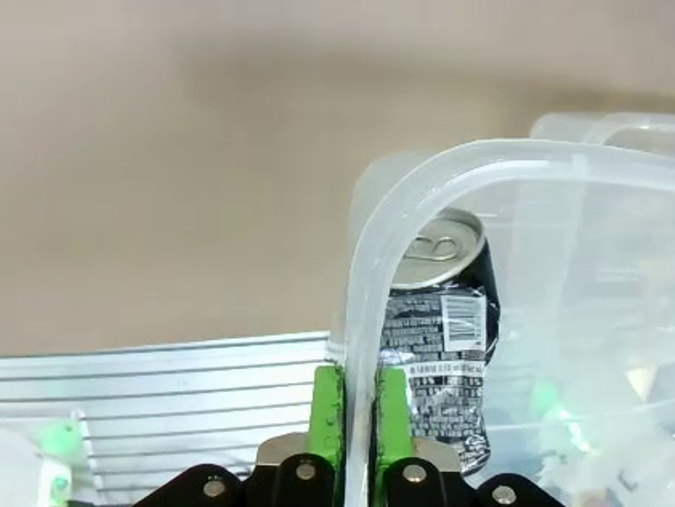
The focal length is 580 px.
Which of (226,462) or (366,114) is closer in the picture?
(366,114)

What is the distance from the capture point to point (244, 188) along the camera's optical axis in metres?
0.406

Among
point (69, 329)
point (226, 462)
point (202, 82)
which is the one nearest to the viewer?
point (202, 82)

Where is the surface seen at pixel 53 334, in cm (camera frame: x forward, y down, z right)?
(41.4, 6.3, -22.1)

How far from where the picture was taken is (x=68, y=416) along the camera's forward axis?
60.2 cm

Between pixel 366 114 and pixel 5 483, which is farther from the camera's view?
pixel 5 483

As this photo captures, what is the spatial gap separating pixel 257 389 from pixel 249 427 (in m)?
0.059

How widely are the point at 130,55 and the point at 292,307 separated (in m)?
0.225

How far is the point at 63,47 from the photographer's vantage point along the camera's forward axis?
1.097ft

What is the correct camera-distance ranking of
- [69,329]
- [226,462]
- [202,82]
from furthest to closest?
[226,462] → [69,329] → [202,82]

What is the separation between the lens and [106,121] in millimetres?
362

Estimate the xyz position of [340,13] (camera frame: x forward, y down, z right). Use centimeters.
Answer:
(37.1, -16.2, 0.3)

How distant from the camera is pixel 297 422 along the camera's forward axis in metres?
0.691

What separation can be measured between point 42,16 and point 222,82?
0.428 feet

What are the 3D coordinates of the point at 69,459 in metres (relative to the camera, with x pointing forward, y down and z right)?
(0.622, 0.249, -0.323)

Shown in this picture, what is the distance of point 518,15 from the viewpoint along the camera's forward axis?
39.8cm

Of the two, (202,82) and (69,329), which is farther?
(69,329)

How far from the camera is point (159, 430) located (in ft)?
2.108

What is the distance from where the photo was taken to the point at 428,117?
41.7 centimetres

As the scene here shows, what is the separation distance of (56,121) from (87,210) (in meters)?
0.068

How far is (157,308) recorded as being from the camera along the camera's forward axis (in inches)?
16.87

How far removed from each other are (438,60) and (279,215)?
16.2 centimetres

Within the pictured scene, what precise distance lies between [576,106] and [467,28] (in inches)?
4.71
